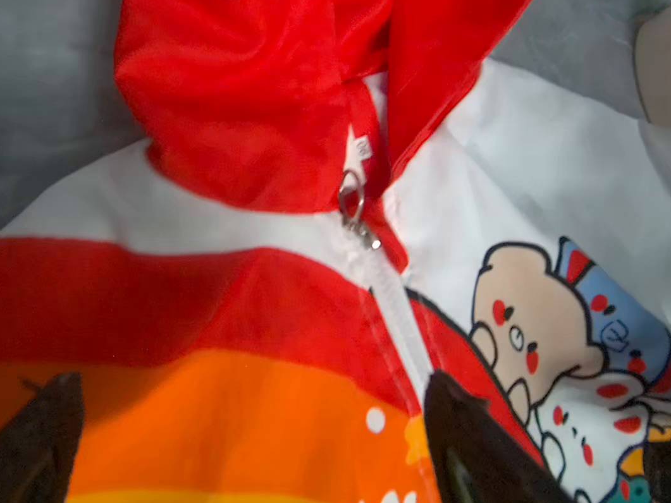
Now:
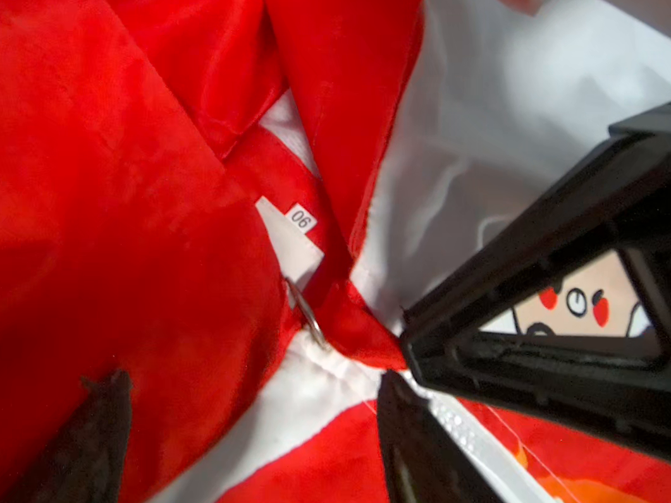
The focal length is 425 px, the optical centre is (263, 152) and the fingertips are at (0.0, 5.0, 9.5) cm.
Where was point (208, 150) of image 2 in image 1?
[336, 68]
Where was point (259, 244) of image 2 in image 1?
[341, 136]
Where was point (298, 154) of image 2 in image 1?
[376, 108]
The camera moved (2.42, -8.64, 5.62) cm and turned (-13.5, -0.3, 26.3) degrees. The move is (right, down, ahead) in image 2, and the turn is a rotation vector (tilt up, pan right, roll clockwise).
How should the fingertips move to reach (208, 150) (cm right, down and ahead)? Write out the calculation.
In image 1: (336, 68)
Lens distortion: small
Without the rotation = (336, 68) rotated by (13.5, 0.3, -26.3) degrees = (272, -67)
Shift in y = -67 − 150 = -217 px
Pixels from centre = -67 − 152 = -219 px
Depth = (focal length × move down − pixels from centre × move ahead) / shift = (425 × (-8.64) − (-219) × 5.62) / (-217) = (-3672 − (-1230.78)) / (-217) = -2441.22 / (-217) = 11.2 cm
Right of the camera = (x − centre x) × depth / focal length = (208 − 263) × 11.2 / 425 = -1.4 cm
Down from the camera = (y − centre y) × depth / focal length = (150 − 152) × 11.2 / 425 = -0.1 cm
From the fingertips = (right, down, depth) − fingertips = (-1.4, -0.1, 11.2) − (0.0, 5.0, 9.5) = (-1.4, -5.1, 1.7) cm
Is that point where the fingertips would close? no
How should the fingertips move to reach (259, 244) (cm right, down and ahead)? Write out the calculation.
In image 1: (341, 136)
Lens distortion: small
Without the rotation = (341, 136) rotated by (13.5, 0.3, -26.3) degrees = (308, 1)
Shift in y = 1 − 244 = -243 px
Pixels from centre = 1 − 152 = -151 px
Depth = (focal length × move down − pixels from centre × move ahead) / shift = (425 × (-8.64) − (-151) × 5.62) / (-243) = (-3672 − (-848.62)) / (-243) = -2823.38 / (-243) = 11.6 cm
Right of the camera = (x − centre x) × depth / focal length = (259 − 263) × 11.6 / 425 = -0.1 cm
Down from the camera = (y − centre y) × depth / focal length = (244 − 152) × 11.6 / 425 = 2.5 cm
From the fingertips = (right, down, depth) − fingertips = (-0.1, 2.5, 11.6) − (0.0, 5.0, 9.5) = (-0.1, -2.5, 2.1) cm
Is that point where the fingertips would close? no
